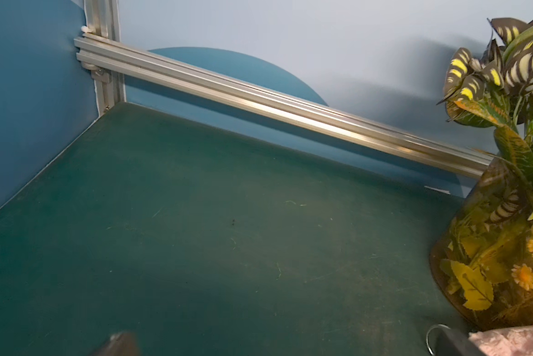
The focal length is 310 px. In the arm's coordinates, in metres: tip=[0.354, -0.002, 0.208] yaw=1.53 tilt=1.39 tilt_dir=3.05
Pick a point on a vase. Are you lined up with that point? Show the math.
Vase: pixel (518, 273)
Going straight down, the gripper lands: below the image
Gap right in the image: about 0.270 m
Gap up in the image: about 0.134 m
Image right, in the arm's axes = (cos(yaw), sin(yaw)) = (cos(1.53), sin(1.53)) = (0.041, 0.999)
Image up, in the arm's axes = (-sin(yaw), cos(yaw)) = (-0.999, 0.041)
Move = gap right * image right + gap up * image up = 0.270 * (0.041, 0.999) + 0.134 * (-0.999, 0.041) = (-0.123, 0.275) m
Target = tip + move = (0.354, -0.002) + (-0.123, 0.275) = (0.231, 0.273) m
Distance to move = sqrt((-0.123)^2 + 0.275^2) = 0.301 m
Lined up (within 0.02 m)? 0.301 >= 0.02, so no
